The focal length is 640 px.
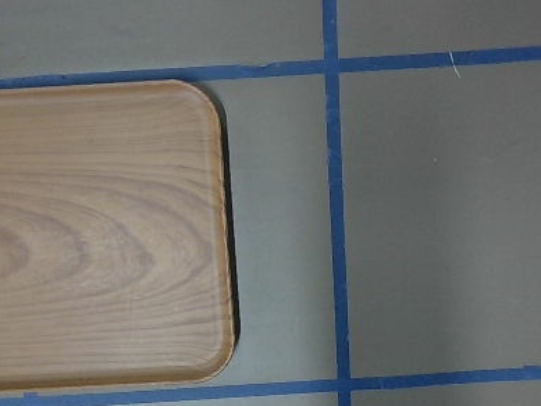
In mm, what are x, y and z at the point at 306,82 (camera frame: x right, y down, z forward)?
(26, -86, 469)

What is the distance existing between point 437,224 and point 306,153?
0.111 meters

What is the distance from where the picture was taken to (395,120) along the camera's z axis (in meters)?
0.472

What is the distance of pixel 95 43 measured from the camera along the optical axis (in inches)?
18.36

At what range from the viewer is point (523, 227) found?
481 mm

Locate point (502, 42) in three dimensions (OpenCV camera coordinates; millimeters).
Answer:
(166, -114, 465)

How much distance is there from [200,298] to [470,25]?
0.914ft

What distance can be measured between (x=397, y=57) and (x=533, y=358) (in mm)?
252

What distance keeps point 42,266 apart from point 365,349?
0.253 metres

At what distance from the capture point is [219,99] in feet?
1.544

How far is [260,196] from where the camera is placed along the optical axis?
0.479 meters

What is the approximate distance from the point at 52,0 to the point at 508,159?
34.6 centimetres

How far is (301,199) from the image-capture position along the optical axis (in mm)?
479

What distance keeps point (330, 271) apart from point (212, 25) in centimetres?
19.9

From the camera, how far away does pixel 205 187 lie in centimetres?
47.5

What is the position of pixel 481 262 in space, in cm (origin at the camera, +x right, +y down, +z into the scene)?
(16.0, 4.5, 48.4)

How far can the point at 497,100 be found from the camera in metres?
0.470

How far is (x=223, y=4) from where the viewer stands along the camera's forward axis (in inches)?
18.23
